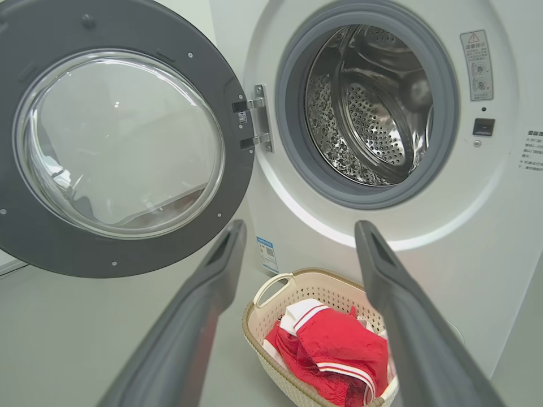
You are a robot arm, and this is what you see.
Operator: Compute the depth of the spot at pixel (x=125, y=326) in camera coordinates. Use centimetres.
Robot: 74.4cm
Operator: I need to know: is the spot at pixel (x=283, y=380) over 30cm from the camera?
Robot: Yep
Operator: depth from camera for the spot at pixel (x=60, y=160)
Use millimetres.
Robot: 404mm
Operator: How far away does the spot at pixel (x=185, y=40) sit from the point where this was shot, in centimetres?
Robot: 50.9cm
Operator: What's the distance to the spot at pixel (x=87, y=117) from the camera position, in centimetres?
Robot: 41.3cm
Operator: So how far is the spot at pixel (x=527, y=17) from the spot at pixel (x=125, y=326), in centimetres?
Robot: 97.4cm
